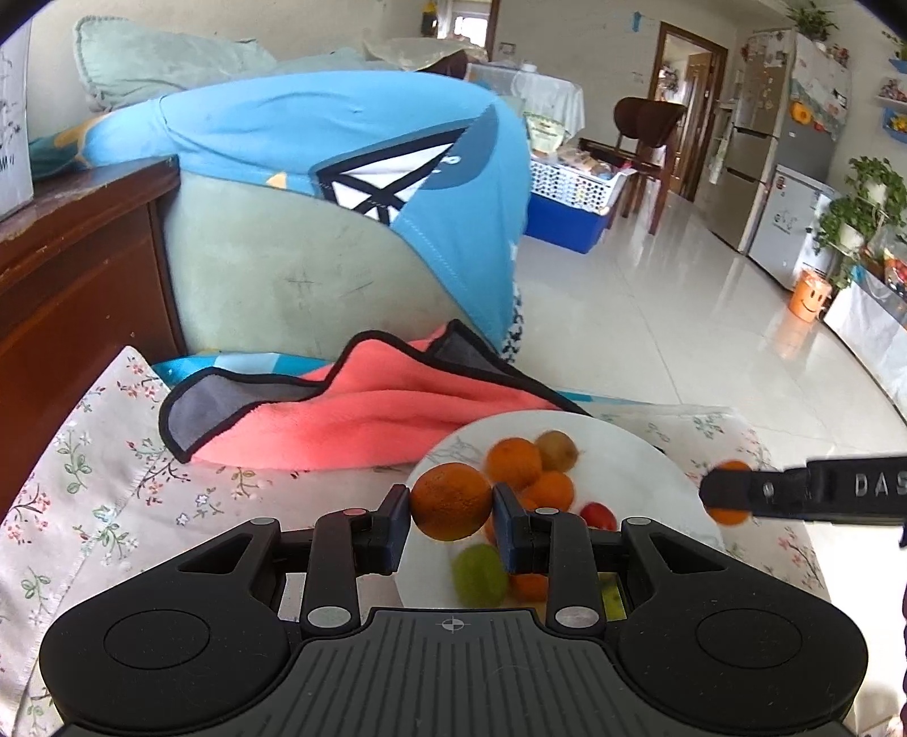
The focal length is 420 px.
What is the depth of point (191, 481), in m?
0.236
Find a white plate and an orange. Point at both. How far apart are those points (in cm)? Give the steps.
White plate: pixel (618, 471), depth: about 27.0 cm
Orange: pixel (515, 459), depth: about 24.3 cm
Gap across the image: about 7.8 cm
Depth gap = 27.0 - 24.3 = 2.7 cm
Distance = sqrt(gap across the image^2 + depth gap^2) = sqrt(7.8^2 + 2.7^2) = 8.3 cm
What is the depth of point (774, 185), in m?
1.923
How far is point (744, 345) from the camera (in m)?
1.257
